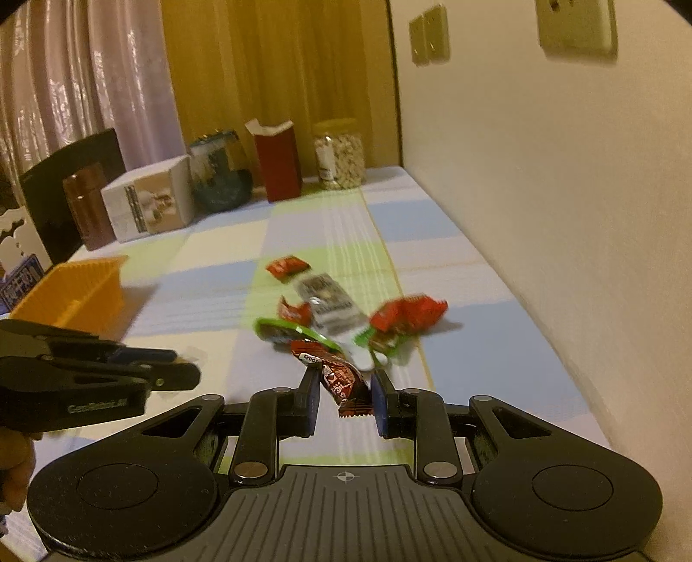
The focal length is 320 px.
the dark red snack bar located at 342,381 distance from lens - 13.3 cm
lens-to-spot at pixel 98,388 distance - 10.7 cm
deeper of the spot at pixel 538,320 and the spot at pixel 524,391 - the spot at pixel 538,320
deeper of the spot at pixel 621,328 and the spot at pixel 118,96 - the spot at pixel 118,96
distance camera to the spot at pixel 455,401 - 22.8 cm
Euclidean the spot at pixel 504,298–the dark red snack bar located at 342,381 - 25.2 cm
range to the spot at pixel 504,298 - 31.5 cm
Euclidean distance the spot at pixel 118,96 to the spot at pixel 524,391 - 196.7 cm
